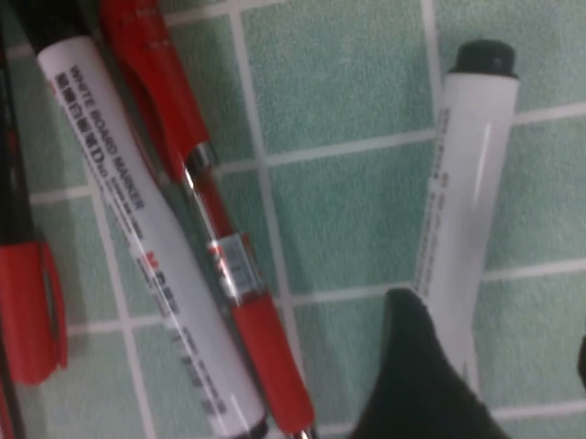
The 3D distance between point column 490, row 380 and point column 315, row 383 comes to 5.0 centimetres.
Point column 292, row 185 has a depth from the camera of 15.5 centimetres.
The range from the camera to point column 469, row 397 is 7.5 centimetres.
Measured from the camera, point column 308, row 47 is 14.7 centimetres away.
